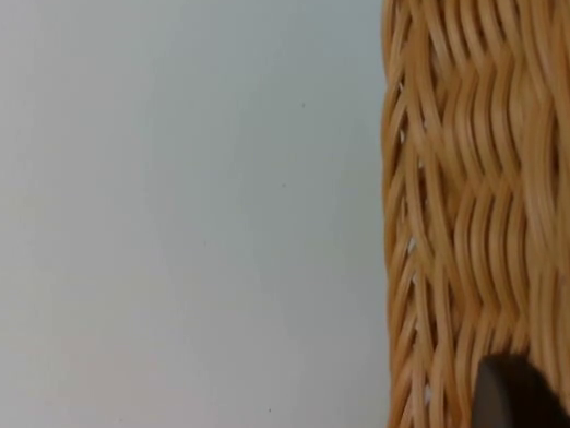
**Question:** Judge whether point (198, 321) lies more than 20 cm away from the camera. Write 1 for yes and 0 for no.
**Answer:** 1

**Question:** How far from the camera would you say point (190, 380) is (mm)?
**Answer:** Point (190, 380) sits about 236 mm away.

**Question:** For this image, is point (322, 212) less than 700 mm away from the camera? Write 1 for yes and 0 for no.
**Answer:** 1

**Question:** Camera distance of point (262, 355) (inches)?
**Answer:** I'd estimate 9.8 in.

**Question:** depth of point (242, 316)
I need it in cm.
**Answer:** 25.0 cm or so.

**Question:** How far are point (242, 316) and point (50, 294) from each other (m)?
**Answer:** Roughly 0.067 m in a straight line.

